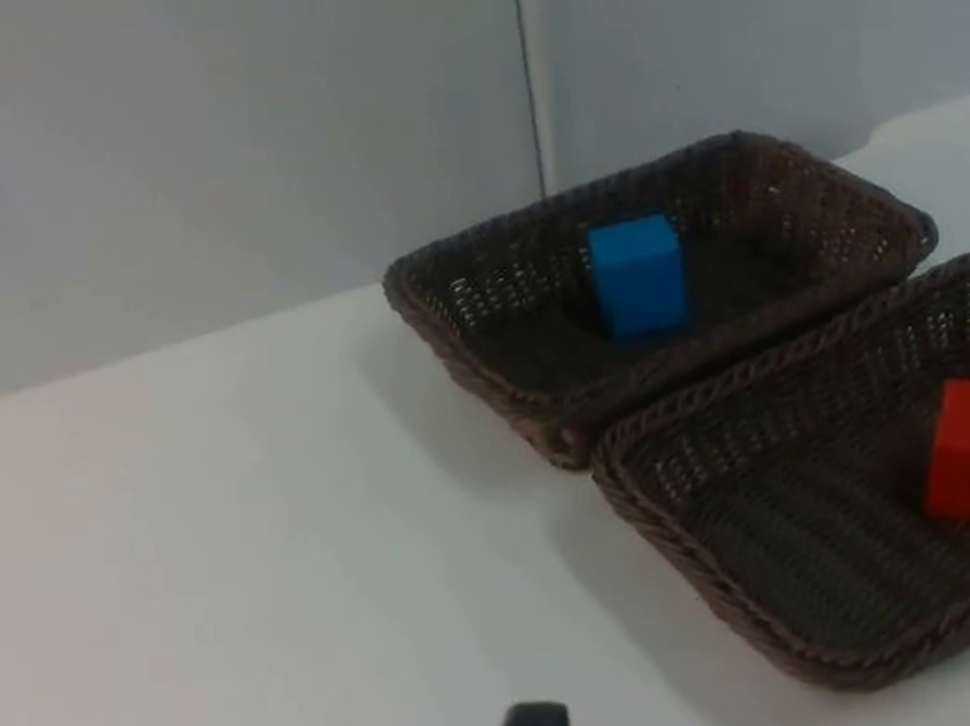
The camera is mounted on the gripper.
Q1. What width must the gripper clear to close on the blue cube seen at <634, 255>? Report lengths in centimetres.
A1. It measures about 4.9 centimetres.

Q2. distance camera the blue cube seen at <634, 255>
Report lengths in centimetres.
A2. Approximately 66.1 centimetres.

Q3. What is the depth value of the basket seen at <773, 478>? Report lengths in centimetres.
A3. I'd say 59.5 centimetres.

